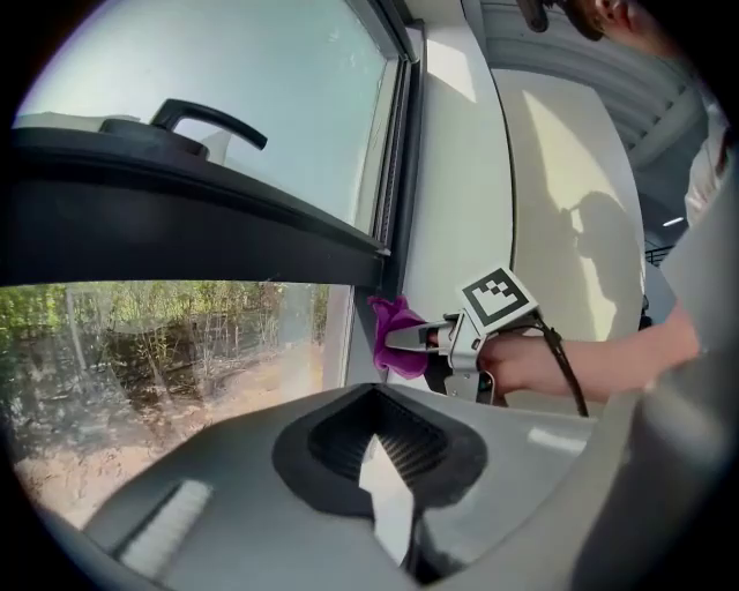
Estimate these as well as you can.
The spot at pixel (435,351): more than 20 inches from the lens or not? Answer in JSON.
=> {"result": false}
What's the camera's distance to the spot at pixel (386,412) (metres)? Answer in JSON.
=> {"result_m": 0.089}
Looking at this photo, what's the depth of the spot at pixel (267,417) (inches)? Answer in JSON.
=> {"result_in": 2.4}
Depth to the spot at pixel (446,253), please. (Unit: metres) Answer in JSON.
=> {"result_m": 0.410}
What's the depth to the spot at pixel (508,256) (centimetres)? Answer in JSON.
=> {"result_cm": 33.8}
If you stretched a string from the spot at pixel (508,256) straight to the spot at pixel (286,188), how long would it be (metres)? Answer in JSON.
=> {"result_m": 0.468}
